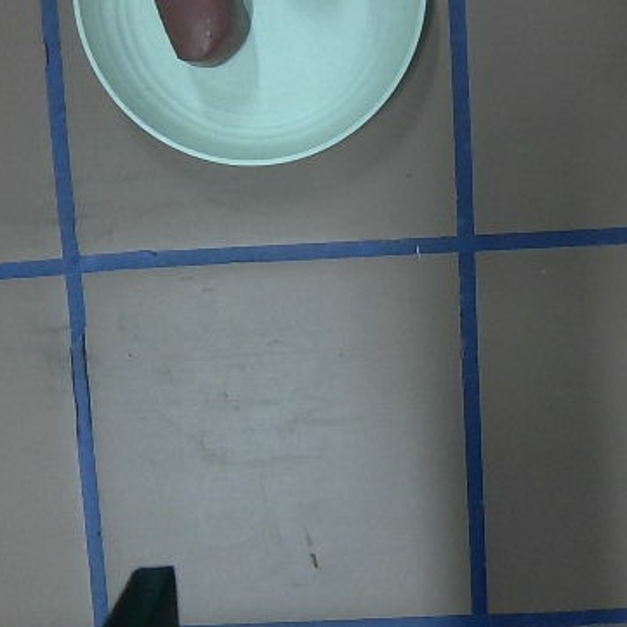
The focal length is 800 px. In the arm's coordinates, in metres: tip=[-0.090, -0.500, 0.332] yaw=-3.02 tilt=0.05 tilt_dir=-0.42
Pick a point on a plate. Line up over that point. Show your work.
Plate: at (318, 68)
Spot straight below the gripper: (397, 342)
Error right in the picture ≈ -0.045 m
Error up in the picture ≈ 0.165 m
Picture right, in the arm's axes = (cos(yaw), sin(yaw)) = (cos(-3.02), sin(-3.02)) = (-0.993, -0.121)
Picture up, in the arm's axes = (-sin(yaw), cos(yaw)) = (0.121, -0.993)
Move = error right × picture right + error up × picture up = -0.045 × (-0.993, -0.121) + 0.165 × (0.121, -0.993) = (0.065, -0.158) m
Goal = tip + move = (-0.090, -0.500) + (0.065, -0.158) = (-0.025, -0.658) m
Length of the move = √(0.065² + (-0.158)²) = 0.171 m
Already lined up (within 0.02 m)? 0.171 ≥ 0.02, so no
